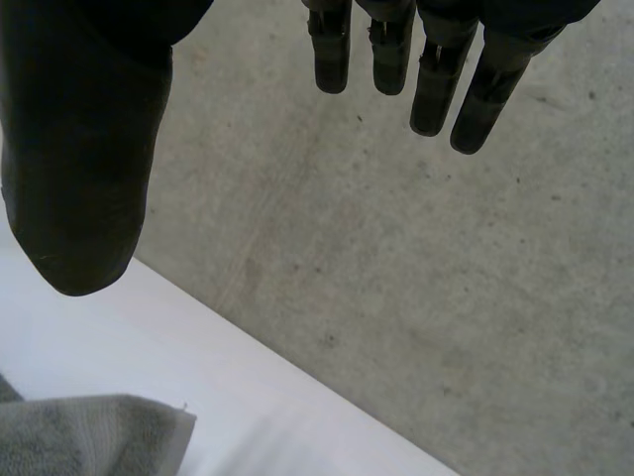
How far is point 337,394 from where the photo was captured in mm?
663

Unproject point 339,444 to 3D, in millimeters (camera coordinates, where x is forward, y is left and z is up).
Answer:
(568, -38, -307)

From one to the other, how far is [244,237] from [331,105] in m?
0.277

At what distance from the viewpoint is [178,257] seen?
749mm

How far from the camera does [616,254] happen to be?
0.549 meters

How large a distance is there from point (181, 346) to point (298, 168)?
347 millimetres

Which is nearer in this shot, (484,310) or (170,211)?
(484,310)

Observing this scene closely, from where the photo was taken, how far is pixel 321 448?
21.49 inches

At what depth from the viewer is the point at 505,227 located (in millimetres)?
589

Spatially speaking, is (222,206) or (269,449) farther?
(222,206)

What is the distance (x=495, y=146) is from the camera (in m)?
0.591

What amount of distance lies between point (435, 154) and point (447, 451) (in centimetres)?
47.6

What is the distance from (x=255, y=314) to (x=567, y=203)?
1.745 ft

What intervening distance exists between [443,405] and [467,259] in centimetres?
23.7

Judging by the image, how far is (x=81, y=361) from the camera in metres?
0.495

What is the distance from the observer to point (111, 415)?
0.274 meters

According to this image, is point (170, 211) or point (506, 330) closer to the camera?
point (506, 330)

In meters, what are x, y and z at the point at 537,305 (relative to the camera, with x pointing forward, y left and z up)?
(0.580, -0.335, -0.106)

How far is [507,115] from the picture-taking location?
583mm

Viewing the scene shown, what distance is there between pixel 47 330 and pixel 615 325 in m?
0.785

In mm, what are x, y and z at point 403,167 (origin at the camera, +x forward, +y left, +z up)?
(630, -145, 109)
